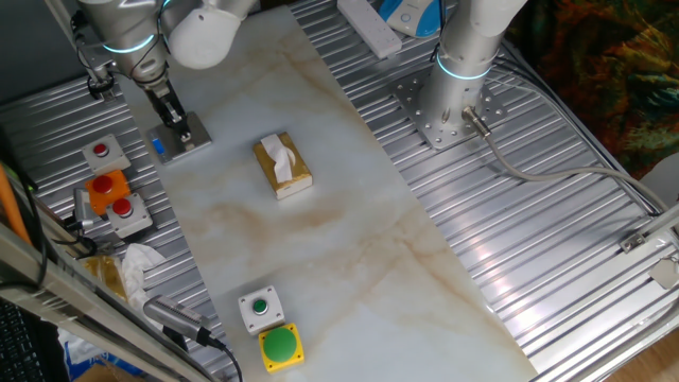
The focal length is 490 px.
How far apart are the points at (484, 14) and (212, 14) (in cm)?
49.8
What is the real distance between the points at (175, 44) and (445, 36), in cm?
56.3
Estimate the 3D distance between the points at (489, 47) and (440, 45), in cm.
10.8
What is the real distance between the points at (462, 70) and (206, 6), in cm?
57.3
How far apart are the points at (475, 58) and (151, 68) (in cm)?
64.8
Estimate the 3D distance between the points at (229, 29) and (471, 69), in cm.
54.2
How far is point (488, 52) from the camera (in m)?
1.021
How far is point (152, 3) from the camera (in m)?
0.769
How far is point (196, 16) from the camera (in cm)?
73.0
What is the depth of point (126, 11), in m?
0.775
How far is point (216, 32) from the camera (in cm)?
75.4
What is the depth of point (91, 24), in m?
0.802
